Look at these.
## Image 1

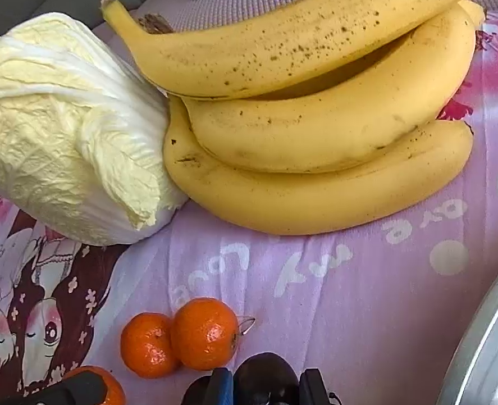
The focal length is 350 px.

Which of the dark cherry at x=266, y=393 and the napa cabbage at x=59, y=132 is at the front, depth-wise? The dark cherry.
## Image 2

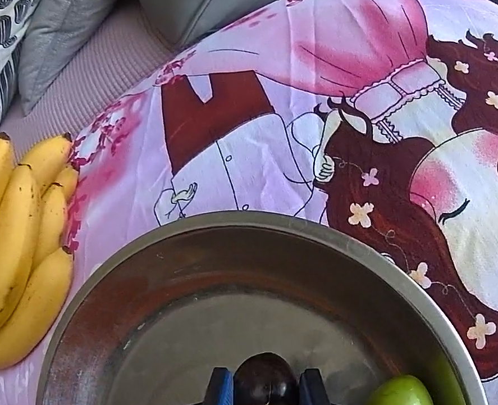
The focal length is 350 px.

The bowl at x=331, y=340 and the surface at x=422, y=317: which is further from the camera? The bowl at x=331, y=340.
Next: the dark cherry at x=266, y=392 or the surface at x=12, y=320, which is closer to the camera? The dark cherry at x=266, y=392.
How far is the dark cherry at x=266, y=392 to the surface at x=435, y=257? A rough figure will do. 9 centimeters.
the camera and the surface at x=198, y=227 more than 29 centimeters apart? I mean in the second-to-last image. No.
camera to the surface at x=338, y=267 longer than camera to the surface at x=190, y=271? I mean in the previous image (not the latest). No.
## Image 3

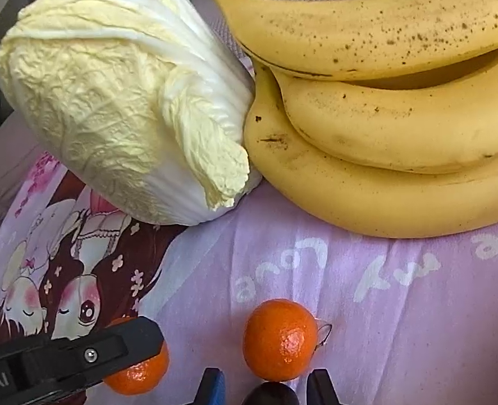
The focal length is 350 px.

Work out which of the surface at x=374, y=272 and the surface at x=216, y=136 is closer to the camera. The surface at x=216, y=136.
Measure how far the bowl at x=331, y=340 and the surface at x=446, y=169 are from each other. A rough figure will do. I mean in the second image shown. 10 centimeters.
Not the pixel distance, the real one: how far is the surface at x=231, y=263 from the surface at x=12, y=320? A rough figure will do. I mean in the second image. 19 centimeters.
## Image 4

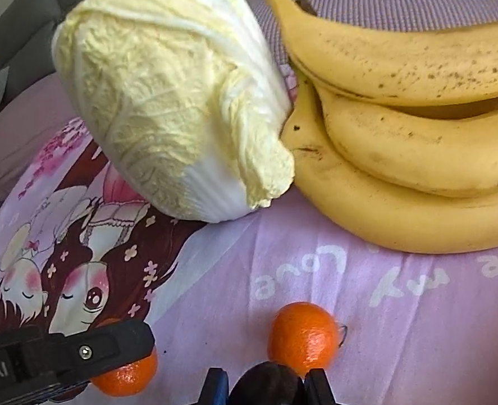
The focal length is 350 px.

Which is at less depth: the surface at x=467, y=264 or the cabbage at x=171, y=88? The cabbage at x=171, y=88.
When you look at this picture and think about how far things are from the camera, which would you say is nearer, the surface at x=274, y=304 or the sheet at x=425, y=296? The sheet at x=425, y=296.
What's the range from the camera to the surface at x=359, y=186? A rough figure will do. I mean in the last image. 17 centimeters.
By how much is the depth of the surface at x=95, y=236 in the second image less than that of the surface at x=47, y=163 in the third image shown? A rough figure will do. 24 centimeters.
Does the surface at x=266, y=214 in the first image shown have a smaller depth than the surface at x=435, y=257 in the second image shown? No.
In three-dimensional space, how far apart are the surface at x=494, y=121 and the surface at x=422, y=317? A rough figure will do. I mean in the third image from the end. 12 centimeters.
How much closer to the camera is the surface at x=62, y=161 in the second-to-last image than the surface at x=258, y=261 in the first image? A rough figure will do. 4 centimeters.
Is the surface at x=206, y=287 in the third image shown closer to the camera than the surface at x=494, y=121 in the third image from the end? No.
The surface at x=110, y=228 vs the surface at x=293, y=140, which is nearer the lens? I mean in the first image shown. The surface at x=293, y=140.
